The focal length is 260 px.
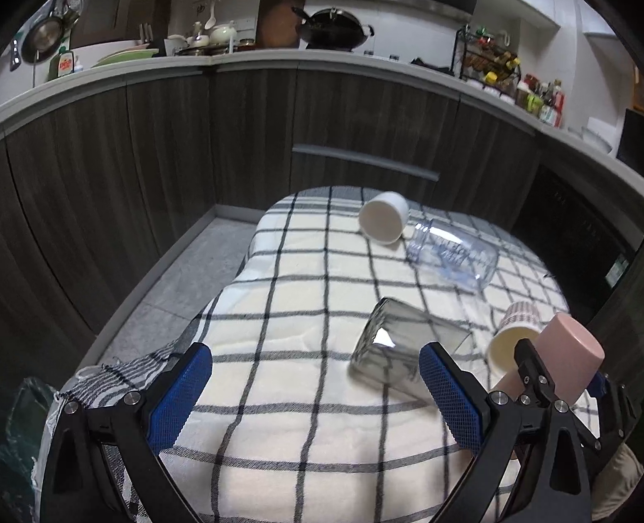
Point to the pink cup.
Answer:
(567, 356)

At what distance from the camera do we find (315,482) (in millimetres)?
133

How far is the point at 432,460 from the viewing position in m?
0.147

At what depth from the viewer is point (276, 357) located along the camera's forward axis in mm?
215

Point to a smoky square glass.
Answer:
(402, 348)

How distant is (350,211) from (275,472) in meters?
0.399

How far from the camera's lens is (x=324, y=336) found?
0.787ft

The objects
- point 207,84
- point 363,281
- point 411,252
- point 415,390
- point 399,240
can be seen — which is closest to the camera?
point 415,390

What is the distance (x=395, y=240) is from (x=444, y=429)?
0.259m

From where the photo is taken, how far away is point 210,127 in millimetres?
940

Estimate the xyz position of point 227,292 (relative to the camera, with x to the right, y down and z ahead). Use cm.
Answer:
(-10.5, 3.4, 26.8)

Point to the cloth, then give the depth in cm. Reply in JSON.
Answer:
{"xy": [277, 306], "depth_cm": 26.1}

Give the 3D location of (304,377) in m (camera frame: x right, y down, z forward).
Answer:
(-0.015, 0.100, 0.204)

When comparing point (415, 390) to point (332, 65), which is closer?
point (415, 390)

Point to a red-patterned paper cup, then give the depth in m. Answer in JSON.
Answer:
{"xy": [511, 336], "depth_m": 0.197}

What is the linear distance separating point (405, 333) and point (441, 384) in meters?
0.108

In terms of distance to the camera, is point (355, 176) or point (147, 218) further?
point (355, 176)

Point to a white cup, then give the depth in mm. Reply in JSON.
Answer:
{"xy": [383, 222], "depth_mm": 355}

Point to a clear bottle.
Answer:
(454,257)

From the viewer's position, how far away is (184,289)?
882 millimetres

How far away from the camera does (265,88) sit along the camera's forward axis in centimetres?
80.5

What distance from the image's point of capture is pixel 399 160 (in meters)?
0.900

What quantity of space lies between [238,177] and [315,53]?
643 millimetres
